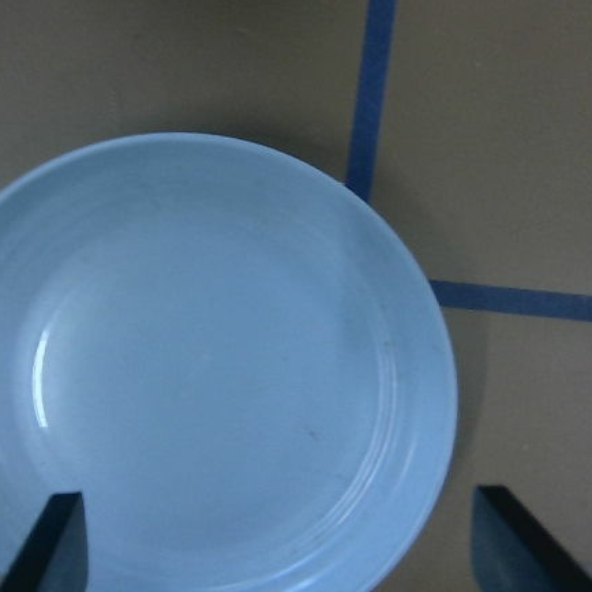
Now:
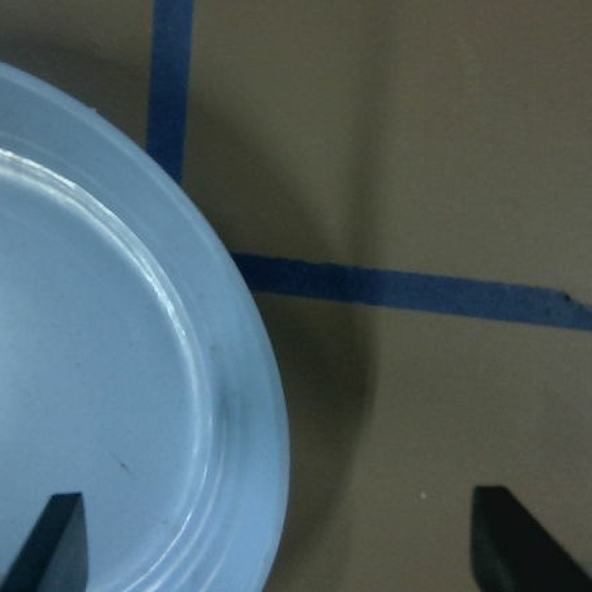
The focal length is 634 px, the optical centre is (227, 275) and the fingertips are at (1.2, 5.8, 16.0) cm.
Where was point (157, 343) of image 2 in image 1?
[346, 342]
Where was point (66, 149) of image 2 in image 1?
[297, 207]
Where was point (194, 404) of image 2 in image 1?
[371, 386]
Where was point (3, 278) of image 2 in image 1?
[235, 296]
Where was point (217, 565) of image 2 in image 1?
[384, 503]
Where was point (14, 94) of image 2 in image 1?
[271, 171]
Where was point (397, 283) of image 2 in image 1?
[510, 296]
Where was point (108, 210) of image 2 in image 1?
[320, 250]
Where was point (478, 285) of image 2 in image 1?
[564, 297]
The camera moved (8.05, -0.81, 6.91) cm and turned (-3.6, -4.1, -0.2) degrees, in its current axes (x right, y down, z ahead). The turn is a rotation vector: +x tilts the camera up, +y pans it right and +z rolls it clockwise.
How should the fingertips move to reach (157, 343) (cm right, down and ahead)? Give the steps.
Same point in image 1: (346, 342)
Lens distortion: small
With the camera's turn undone = (346, 342) rotated by (3.6, 4.1, 0.2) degrees = (393, 303)
Parallax in x = 393 - 157 = 236 px
Pixels from centre = 393 - 227 = 166 px
Depth = (focal length · move right - pixels from centre · move ahead) / parallax = (634 · 8.05 - 166 · 6.91) / 236 = (5103.7 - 1147.06) / 236 = 3956.64 / 236 = 16.8 cm
Right of the camera = (x - centre x) · depth / focal length = (157 - 227) · 16.8 / 634 = -1.9 cm
Down from the camera = (y - centre y) · depth / focal length = (343 - 275) · 16.8 / 634 = 1.8 cm
From the fingertips = (right, down, depth) - fingertips = (-1.9, 1.8, 16.8) - (1.2, 5.8, 16.0) = (-3.1, -4.0, 0.8) cm
Between the fingers? no
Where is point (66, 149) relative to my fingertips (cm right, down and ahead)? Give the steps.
Same point in image 1: (297, 207)
Lens distortion: small
With the camera's turn undone = (297, 207) rotated by (3.6, 4.1, 0.2) degrees = (345, 166)
Parallax in x = 345 - 66 = 279 px
Pixels from centre = 345 - 227 = 118 px
Depth = (focal length · move right - pixels from centre · move ahead) / parallax = (634 · 8.05 - 118 · 6.91) / 279 = (5103.7 - 815.38) / 279 = 4288.32 / 279 = 15.4 cm
Right of the camera = (x - centre x) · depth / focal length = (66 - 227) · 15.4 / 634 = -3.9 cm
Down from the camera = (y - centre y) · depth / focal length = (149 - 275) · 15.4 / 634 = -3.1 cm
From the fingertips = (right, down, depth) - fingertips = (-3.9, -3.1, 15.4) - (1.2, 5.8, 16.0) = (-5.1, -8.9, -0.6) cm
Between the fingers? no
